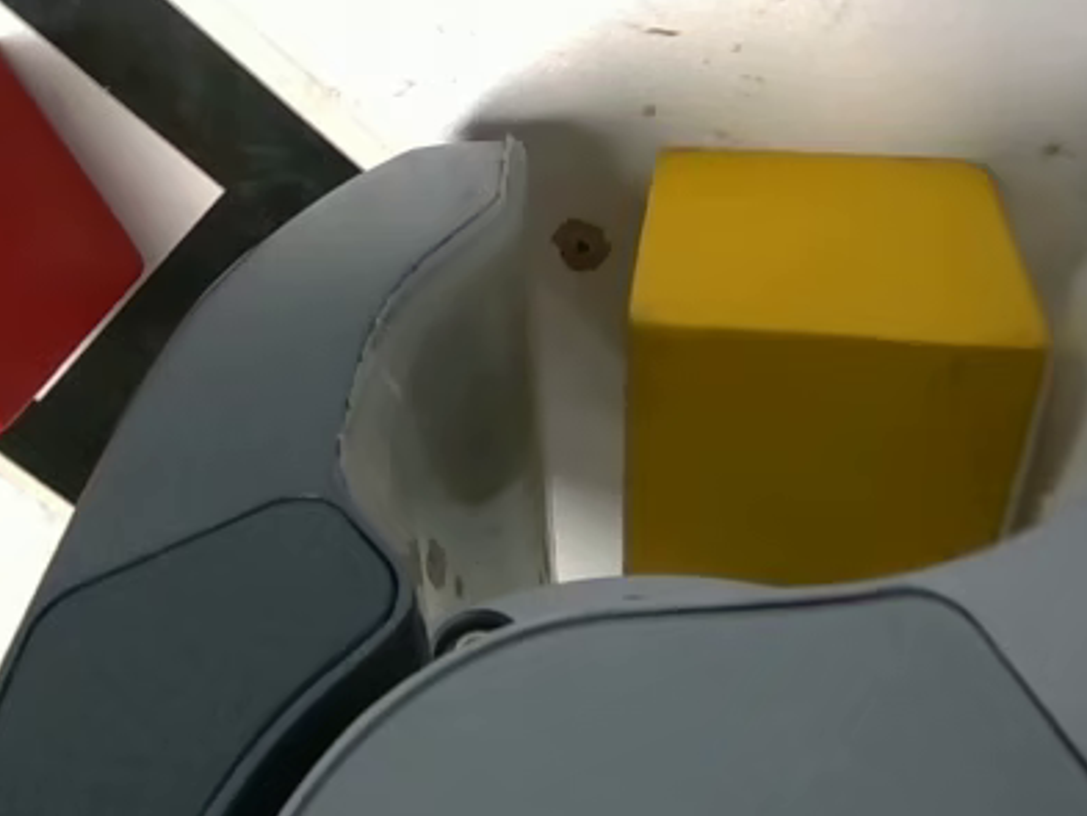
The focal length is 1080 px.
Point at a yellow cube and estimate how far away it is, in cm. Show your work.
Location: (828, 377)
Endpoints: (625, 362), (1043, 377)
Apparent span = sqrt((1043 - 625)^2 + (377 - 362)^2) = 418 px
Real span ≈ 3.9 cm
Distance from the camera = focal length * real span / apparent span = 1080 * 3.9 / 418 = 10.1 cm
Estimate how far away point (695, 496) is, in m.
0.116
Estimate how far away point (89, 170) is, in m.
0.158
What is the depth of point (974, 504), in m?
0.107
